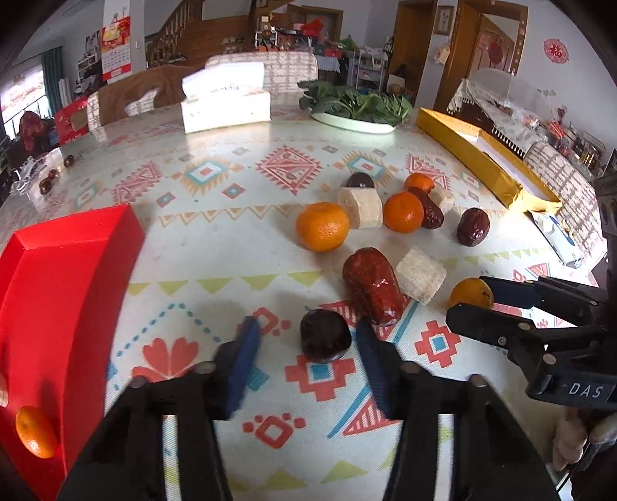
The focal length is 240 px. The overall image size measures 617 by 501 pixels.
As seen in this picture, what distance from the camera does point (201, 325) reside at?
0.417ft

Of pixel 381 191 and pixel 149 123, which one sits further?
pixel 149 123

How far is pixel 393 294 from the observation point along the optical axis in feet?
0.418

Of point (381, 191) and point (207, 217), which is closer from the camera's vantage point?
point (207, 217)

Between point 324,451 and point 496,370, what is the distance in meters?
0.130

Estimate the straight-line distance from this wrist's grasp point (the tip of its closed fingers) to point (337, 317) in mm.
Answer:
22

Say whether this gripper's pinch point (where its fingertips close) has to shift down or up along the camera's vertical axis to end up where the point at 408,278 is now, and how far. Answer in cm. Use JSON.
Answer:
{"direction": "up", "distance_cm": 2.4}

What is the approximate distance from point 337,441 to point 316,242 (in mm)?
118

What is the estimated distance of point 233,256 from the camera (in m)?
0.161

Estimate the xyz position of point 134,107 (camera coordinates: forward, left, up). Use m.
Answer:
(0.546, 0.622, 0.548)

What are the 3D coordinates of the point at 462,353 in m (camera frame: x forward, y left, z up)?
(0.125, -0.104, -0.063)

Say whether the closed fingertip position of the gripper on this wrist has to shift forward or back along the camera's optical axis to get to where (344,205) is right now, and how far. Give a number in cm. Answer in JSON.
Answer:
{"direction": "forward", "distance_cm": 4.4}

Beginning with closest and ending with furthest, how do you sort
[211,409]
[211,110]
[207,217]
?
[211,409] → [207,217] → [211,110]

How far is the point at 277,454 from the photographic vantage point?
0.087 metres

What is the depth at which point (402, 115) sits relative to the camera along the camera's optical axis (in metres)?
0.348

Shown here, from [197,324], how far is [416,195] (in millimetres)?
197

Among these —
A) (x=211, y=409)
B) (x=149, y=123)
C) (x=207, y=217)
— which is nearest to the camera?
(x=211, y=409)

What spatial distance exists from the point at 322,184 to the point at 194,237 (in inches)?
5.17

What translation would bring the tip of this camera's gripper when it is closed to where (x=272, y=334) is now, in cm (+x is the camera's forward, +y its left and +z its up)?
(-0.2, 2.0, -0.8)

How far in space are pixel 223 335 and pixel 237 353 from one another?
4.2 cm

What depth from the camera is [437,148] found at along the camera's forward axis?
0.352m

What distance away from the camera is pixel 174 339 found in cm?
11.9

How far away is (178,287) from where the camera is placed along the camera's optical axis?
14.1 cm

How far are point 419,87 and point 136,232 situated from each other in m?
3.477

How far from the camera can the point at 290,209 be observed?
197 millimetres

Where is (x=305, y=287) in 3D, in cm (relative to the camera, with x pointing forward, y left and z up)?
(15.1, 0.2, -1.8)

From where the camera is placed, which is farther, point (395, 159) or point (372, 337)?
point (395, 159)
